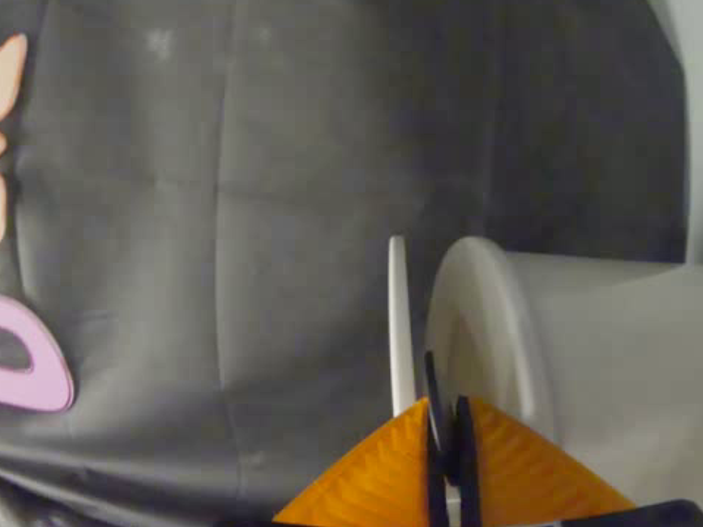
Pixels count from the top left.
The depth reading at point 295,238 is 58.0 centimetres.
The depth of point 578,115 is 48.9 centimetres.
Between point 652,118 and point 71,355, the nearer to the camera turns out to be point 652,118.
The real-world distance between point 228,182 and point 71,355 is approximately 47.4 centimetres.
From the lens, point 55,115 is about 58.2 centimetres away.
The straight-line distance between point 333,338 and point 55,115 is 56.0 centimetres.
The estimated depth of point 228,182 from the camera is 56.8 centimetres.
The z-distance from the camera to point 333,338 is 62.3 centimetres.
